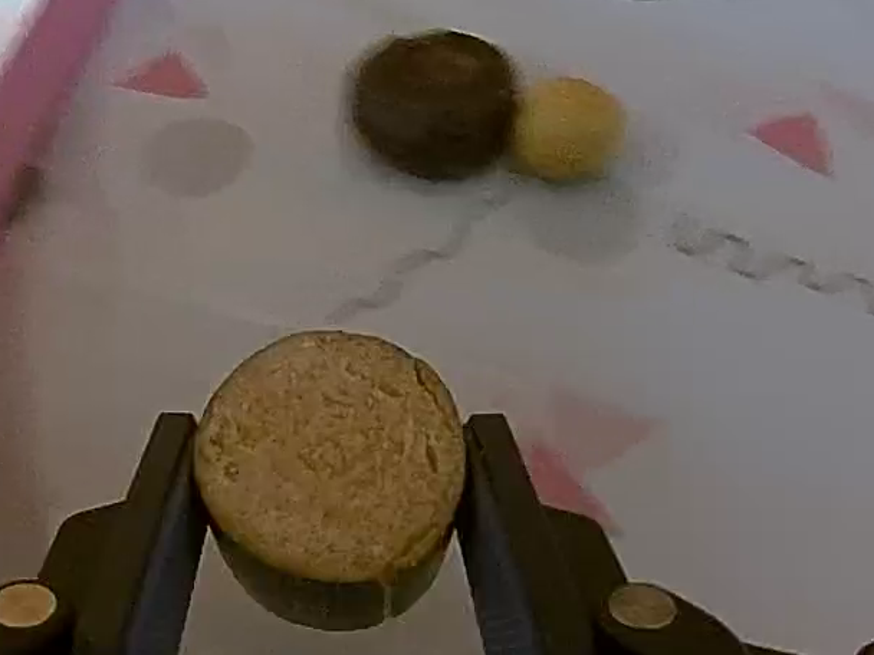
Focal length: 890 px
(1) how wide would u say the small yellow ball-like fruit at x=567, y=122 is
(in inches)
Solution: I'd put it at 1.0 inches.
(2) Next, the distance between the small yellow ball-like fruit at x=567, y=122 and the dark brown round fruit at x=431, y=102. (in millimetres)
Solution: approx 33 millimetres
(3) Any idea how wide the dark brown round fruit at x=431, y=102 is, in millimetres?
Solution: Around 40 millimetres across.
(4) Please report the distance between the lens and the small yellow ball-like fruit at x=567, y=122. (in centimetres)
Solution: The camera is 20.4 centimetres from the small yellow ball-like fruit at x=567, y=122.
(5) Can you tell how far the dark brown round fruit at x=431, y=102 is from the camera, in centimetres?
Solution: 21.1 centimetres, roughly.
